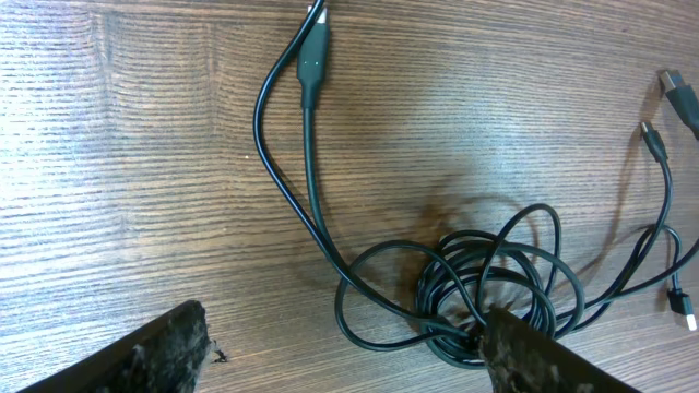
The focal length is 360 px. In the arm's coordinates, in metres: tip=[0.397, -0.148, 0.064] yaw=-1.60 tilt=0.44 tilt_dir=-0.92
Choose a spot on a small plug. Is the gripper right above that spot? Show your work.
Small plug: at (680, 94)
Going straight down, the gripper lands at: (292, 240)
Gap right in the image ≈ 0.258 m
Gap up in the image ≈ 0.078 m
Image right, in the arm's axes = (cos(yaw), sin(yaw)) = (cos(-1.60), sin(-1.60)) = (-0.029, -1.000)
Image up, in the arm's axes = (-sin(yaw), cos(yaw)) = (1.000, -0.029)
Move = gap right × image right + gap up × image up = 0.258 × (-0.029, -1.000) + 0.078 × (1.000, -0.029) = (0.071, -0.260) m
Target = tip + move = (0.397, -0.148) + (0.071, -0.260) = (0.468, -0.408) m
Length of the move = √(0.071² + (-0.260)²) = 0.270 m
Lined up (within 0.02 m)? 0.270 ≥ 0.02, so no
